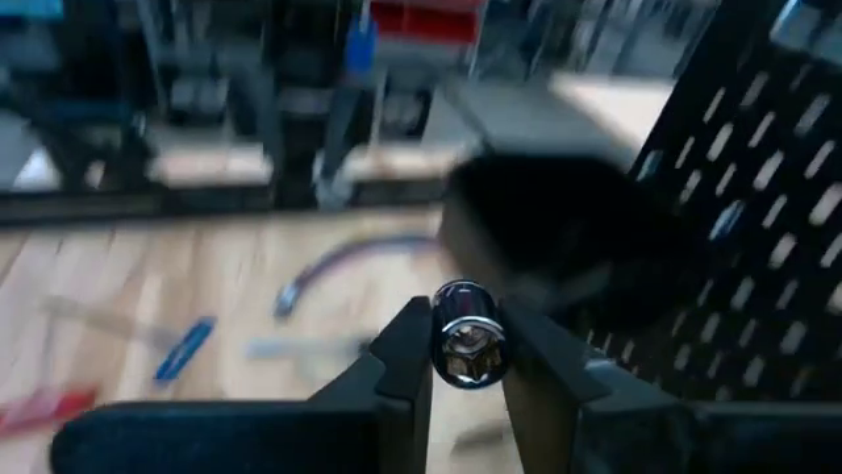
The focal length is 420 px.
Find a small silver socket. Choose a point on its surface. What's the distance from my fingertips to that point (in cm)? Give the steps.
Where the fingertips would meet: at (464, 310), depth ≈ 10.9 cm
Small silver socket: at (463, 352), depth ≈ 9.0 cm
Ahead = object depth - fingertip depth = 9.0 - 10.9 = -1.9 cm
Right of the fingertips ≈ -0.2 cm
Down from the fingertips ≈ 0.6 cm
Total distance = √(ahead² + right² + down²) = √((-1.9)² + (-0.2)² + 0.6²) = 2.0 cm
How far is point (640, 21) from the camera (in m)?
3.255
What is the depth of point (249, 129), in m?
0.264
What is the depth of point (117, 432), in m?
0.034
